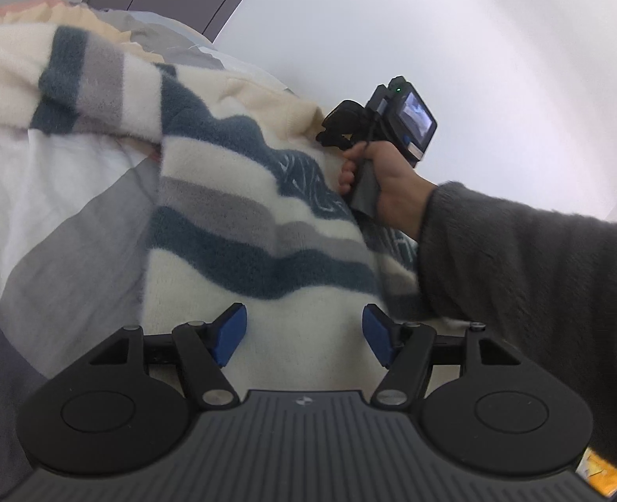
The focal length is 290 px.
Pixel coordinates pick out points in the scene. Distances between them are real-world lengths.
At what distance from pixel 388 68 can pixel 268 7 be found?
1.677 ft

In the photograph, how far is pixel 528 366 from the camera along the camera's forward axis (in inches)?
2.52

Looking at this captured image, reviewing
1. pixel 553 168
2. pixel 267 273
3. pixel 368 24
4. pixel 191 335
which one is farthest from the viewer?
pixel 553 168

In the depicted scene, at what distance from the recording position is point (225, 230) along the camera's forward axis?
177mm

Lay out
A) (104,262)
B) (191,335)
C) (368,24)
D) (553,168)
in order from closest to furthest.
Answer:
(191,335) < (104,262) < (368,24) < (553,168)

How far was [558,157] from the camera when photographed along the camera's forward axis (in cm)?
102.0

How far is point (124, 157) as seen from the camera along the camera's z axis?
176 millimetres

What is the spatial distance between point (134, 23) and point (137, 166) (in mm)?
403

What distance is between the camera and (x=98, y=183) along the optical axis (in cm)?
14.6

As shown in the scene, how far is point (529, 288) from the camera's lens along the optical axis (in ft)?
0.572

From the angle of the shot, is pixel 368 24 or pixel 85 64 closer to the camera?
pixel 85 64

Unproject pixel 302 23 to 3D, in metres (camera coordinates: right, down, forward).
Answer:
(-0.023, -0.828, 0.863)

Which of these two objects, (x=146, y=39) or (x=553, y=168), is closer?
(x=146, y=39)

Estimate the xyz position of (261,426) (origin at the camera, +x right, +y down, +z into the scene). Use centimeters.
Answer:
(-1.0, 3.6, 5.3)

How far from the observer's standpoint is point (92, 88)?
0.143m

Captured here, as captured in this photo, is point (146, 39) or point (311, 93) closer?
point (146, 39)

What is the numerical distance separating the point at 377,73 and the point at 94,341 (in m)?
1.154

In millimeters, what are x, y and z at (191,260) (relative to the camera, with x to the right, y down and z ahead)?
(-64, 5, 156)

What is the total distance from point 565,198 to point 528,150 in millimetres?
414

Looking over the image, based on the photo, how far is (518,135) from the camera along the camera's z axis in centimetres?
100.1

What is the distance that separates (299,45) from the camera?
0.914m

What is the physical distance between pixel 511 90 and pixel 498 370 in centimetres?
134.2

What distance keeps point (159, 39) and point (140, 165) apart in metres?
0.350
